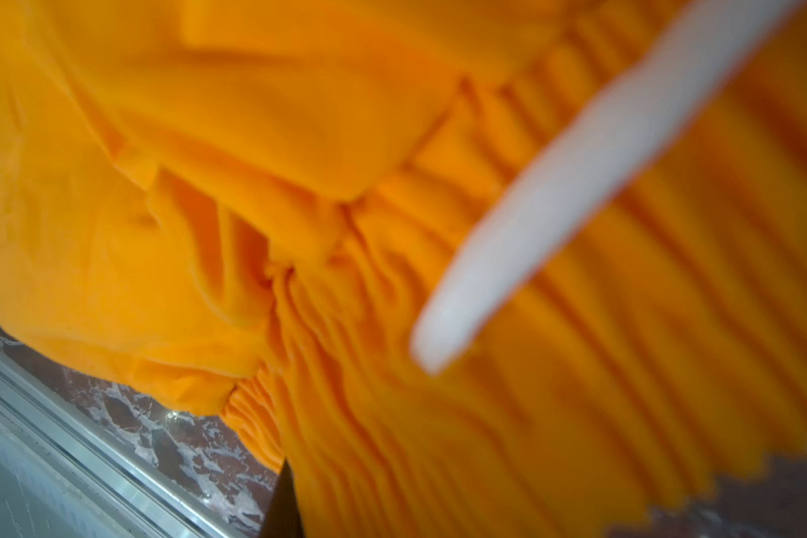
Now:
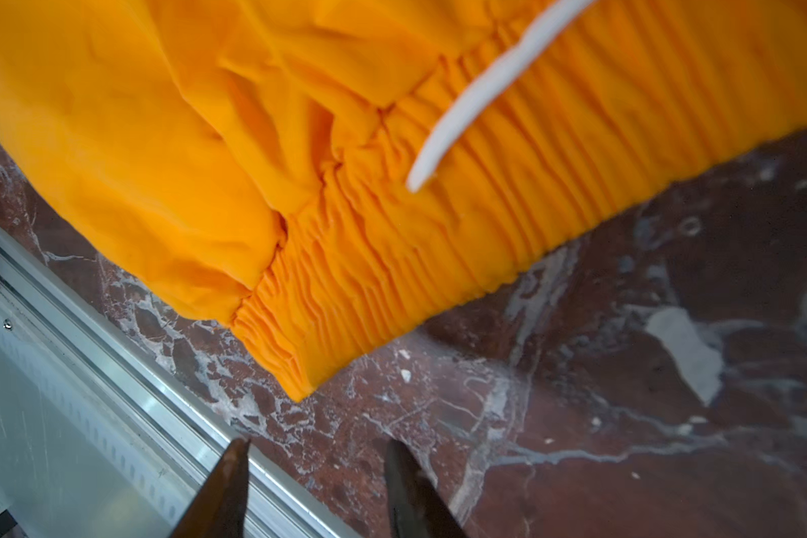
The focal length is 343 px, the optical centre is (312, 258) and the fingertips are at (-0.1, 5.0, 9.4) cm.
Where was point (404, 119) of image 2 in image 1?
[395, 218]
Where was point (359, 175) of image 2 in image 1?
[322, 302]
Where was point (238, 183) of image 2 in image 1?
[179, 282]
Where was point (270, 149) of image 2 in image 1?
[205, 238]
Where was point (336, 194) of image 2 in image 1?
[291, 319]
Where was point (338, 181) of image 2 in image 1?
[293, 299]
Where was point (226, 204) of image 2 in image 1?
[169, 313]
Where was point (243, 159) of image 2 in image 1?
[177, 252]
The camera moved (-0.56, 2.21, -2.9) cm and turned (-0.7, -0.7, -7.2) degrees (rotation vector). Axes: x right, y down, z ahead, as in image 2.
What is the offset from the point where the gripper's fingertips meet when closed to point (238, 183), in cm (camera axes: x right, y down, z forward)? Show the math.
Same point in image 1: (179, 282)
Lens distortion: small, but non-square pixels can throw off triangulation
Depth ≈ 10.7 cm
Right of the camera = (x - centre x) · depth / focal length = (238 - 312) · 10.7 / 343 = -2.3 cm
Down from the camera = (y - centre y) · depth / focal length = (183 - 258) · 10.7 / 343 = -2.3 cm
From the fingertips = (right, down, depth) - fingertips = (-2.3, -2.3, 10.7) - (-0.1, 5.0, 9.4) = (-2.2, -7.3, 1.3) cm
Would the fingertips close on that exact spot? no
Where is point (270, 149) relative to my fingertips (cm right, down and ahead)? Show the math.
Same point in image 1: (205, 238)
Lens distortion: small, but non-square pixels can throw off triangulation
Depth ≈ 9.3 cm
Right of the camera ≈ -1.1 cm
Down from the camera ≈ -2.7 cm
From the fingertips = (right, down, depth) - fingertips = (-1.1, -2.7, 9.3) - (-0.1, 5.0, 9.4) = (-1.0, -7.7, -0.1) cm
Would the fingertips close on that exact spot? no
